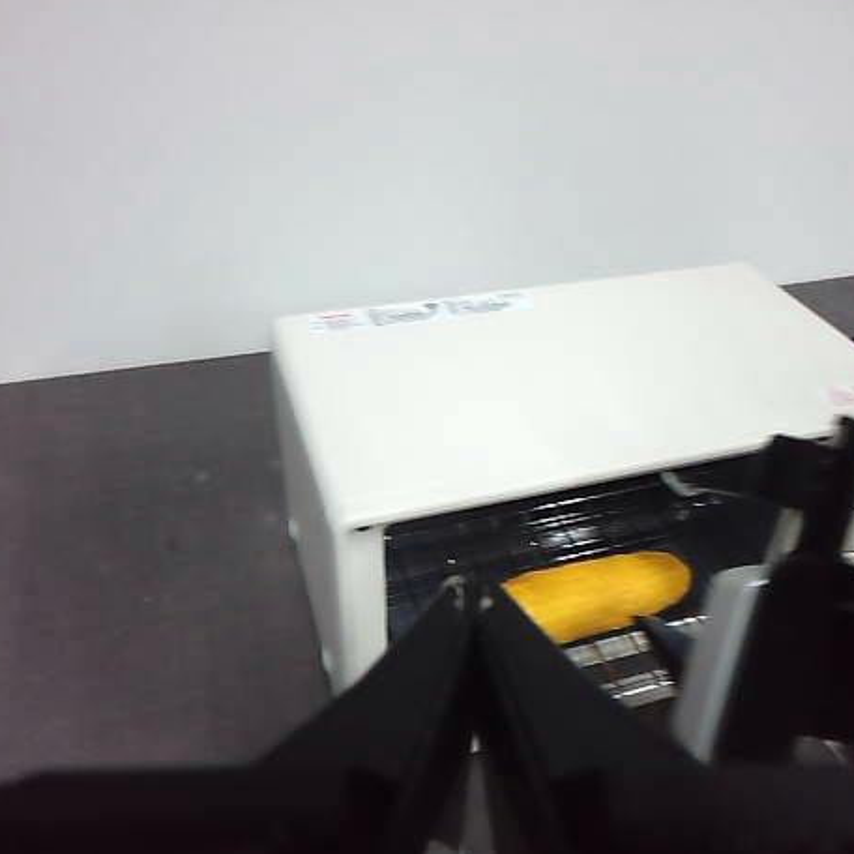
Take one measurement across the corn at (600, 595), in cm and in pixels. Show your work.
Actual size ≈ 4.2 cm
Edge pixels: (593, 560), (608, 632)
Size in the image = √((608 - 593)² + (632 - 560)²) = 74 px
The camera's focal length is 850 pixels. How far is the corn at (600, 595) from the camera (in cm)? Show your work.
Distance from the camera = focal length × actual size / size in the image = 850 × 4.2 / 74 = 48.2 cm
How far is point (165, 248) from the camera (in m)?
0.798
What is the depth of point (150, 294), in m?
0.821
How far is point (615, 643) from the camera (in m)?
0.523
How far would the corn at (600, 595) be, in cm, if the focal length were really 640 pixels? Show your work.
Distance from the camera = focal length × actual size / size in the image = 640 × 4.2 / 74 = 36.3 cm
